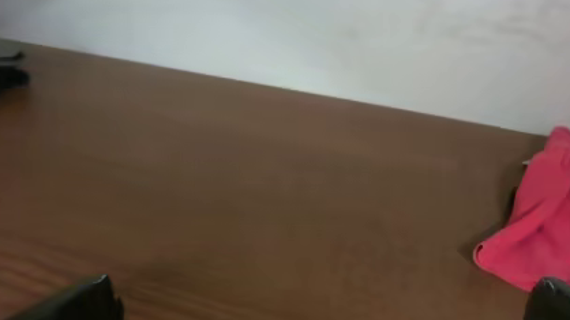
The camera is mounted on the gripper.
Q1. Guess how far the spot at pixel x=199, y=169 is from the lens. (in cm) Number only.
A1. 45.2

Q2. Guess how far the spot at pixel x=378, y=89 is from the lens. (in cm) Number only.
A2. 61.1

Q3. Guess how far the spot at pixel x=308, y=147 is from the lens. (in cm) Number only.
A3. 50.4

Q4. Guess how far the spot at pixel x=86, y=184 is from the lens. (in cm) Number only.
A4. 42.2

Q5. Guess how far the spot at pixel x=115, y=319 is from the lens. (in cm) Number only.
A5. 10.1

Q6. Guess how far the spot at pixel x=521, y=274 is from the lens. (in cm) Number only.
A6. 33.7

